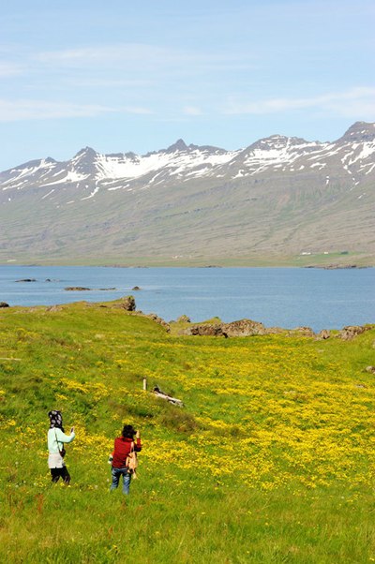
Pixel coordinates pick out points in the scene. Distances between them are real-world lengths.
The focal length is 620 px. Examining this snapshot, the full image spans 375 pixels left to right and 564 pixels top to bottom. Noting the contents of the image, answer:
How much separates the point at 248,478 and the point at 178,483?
3839 mm

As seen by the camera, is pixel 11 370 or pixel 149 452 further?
pixel 11 370

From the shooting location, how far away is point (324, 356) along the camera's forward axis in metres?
62.0

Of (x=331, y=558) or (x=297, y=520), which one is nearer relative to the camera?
(x=331, y=558)

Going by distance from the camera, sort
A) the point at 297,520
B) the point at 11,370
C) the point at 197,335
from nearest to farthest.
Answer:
the point at 297,520 → the point at 11,370 → the point at 197,335

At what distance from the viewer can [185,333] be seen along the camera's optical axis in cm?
7838

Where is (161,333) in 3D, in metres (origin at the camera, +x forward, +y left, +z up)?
(73.25, 3.06, -6.17)

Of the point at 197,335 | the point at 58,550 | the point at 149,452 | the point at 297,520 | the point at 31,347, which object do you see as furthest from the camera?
the point at 197,335

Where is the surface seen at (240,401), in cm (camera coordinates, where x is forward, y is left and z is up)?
(3900, -335, -755)

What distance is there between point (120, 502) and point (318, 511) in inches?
246

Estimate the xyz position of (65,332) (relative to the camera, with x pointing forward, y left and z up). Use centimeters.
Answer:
(5753, 1140, -467)

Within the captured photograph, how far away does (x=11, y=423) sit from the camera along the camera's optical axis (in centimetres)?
2630

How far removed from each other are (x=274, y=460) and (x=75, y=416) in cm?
960

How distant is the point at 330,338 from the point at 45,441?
4958 cm

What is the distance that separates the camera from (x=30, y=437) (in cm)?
2545

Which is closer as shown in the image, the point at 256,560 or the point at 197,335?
the point at 256,560

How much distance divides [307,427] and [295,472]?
9209 millimetres

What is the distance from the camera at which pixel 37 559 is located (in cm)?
1233

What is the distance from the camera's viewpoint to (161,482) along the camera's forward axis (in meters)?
21.5

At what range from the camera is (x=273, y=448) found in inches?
1176

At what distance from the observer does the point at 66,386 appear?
32.8m

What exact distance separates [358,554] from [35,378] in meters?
21.1

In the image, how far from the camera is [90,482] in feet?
66.2
